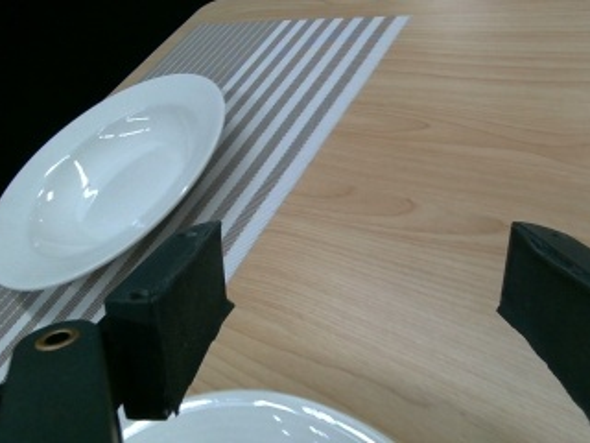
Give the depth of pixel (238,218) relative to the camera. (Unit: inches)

Pixel (238,218) sits about 10.8 in away.

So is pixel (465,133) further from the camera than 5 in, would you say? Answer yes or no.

Yes.

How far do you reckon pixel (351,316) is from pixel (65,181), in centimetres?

Roughly 29.1 cm in a straight line.

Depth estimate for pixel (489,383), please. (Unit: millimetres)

Around 156 mm.

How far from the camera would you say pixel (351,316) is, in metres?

It's roughly 0.199 m from the lens.

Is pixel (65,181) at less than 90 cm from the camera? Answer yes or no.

Yes.

